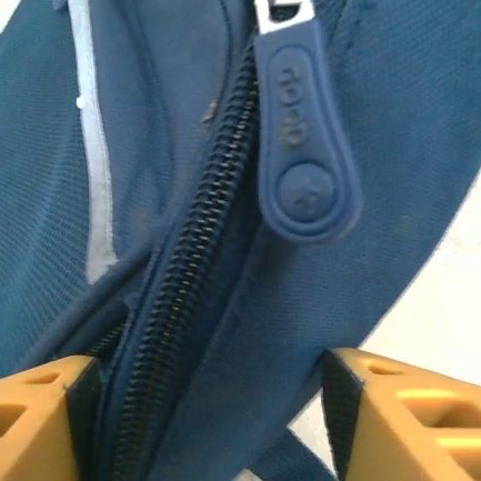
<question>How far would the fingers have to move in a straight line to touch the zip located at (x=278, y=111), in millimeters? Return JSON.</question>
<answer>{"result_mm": 56}</answer>
